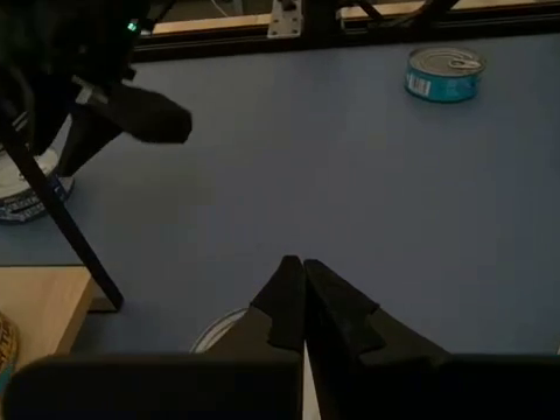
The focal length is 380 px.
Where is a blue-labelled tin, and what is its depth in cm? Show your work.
Position in the image: (443, 68)
Edges: (407, 70), (479, 78)
Apparent size = √((479 − 407)² + (78 − 70)²) = 72 px
Actual size ≈ 7.7 cm
Distance from the camera = focal length × actual size / apparent size = 380 × 7.7 / 72 = 40.6 cm
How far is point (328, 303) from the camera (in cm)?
7.8
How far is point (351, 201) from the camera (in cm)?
33.0
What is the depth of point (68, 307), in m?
0.224
